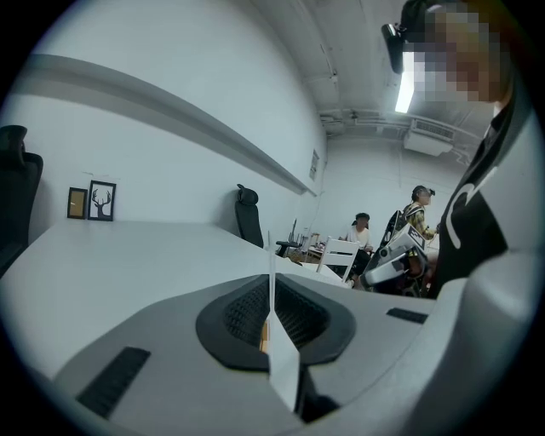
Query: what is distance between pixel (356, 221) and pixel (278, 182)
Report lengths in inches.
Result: 63.4 inches
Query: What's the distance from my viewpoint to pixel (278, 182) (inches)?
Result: 65.6 inches
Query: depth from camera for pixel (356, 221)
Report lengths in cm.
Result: 208.8 centimetres
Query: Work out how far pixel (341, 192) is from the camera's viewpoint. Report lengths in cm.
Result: 259.8 centimetres
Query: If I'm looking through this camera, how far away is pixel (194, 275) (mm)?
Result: 327 millimetres
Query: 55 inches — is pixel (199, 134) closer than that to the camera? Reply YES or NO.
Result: YES
